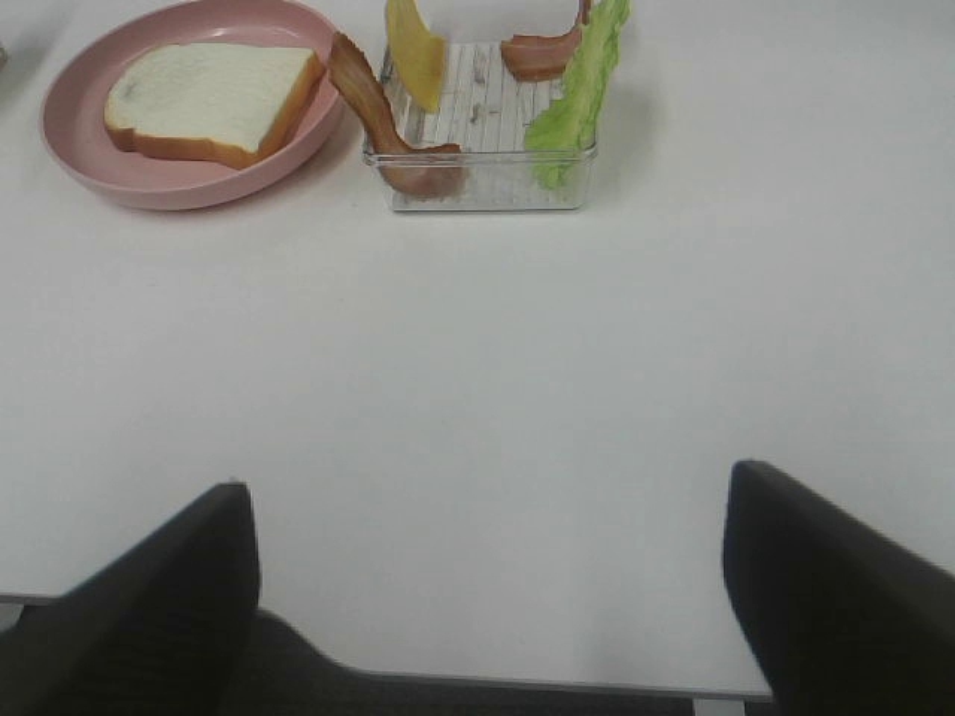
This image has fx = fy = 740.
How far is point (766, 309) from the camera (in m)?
0.386
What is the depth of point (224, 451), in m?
0.367
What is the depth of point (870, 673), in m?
0.081
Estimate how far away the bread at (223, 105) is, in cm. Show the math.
Physical size: about 13.4 cm
Endpoints: (108, 98), (303, 110)
Size in the image = sqrt((303 - 108)^2 + (110 - 98)^2) = 195 px
Depth = focal length * physical size / size in the image = 740 * 13.4 / 195 = 50.9 cm
